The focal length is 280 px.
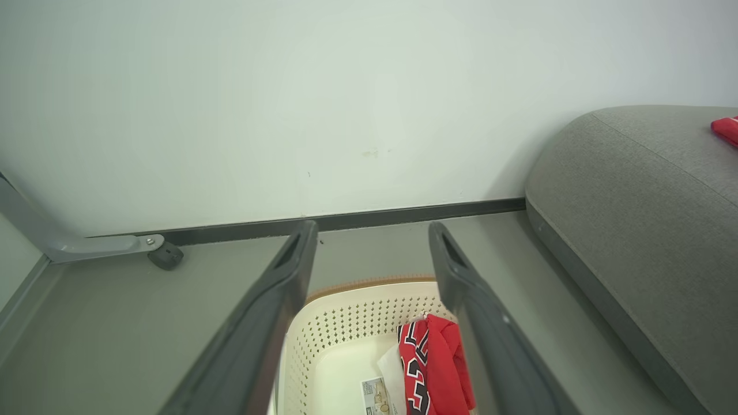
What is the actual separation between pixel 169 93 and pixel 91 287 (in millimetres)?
437

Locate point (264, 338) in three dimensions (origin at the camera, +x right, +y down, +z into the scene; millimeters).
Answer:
(-26, 29, 67)

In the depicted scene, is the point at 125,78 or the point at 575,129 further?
the point at 575,129

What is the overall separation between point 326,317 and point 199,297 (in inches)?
11.51

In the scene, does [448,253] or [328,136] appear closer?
[448,253]

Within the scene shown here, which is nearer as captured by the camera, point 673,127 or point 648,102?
point 673,127

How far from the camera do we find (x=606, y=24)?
0.485 meters

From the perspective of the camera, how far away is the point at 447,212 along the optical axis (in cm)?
73.8

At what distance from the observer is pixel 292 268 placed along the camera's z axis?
0.279 feet

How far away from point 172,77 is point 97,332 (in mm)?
472

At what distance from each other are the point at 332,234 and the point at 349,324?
10.55 inches

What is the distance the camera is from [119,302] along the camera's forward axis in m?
0.521

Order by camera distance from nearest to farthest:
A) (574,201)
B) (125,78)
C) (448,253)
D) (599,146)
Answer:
(448,253) → (125,78) → (599,146) → (574,201)

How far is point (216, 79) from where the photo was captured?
43.1 cm

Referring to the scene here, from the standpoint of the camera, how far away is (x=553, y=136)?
643 millimetres

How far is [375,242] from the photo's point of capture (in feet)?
2.218

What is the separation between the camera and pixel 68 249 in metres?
0.498

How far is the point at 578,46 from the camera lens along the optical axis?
50.6 centimetres

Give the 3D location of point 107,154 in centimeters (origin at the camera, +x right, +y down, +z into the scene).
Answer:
(-46.4, -11.5, 46.5)

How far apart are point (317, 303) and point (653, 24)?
2.618 feet

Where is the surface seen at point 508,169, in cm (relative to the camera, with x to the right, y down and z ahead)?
(33.9, -12.6, 68.5)

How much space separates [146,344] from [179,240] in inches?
9.11

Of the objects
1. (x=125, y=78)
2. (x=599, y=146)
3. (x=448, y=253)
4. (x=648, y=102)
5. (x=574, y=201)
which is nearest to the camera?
(x=448, y=253)
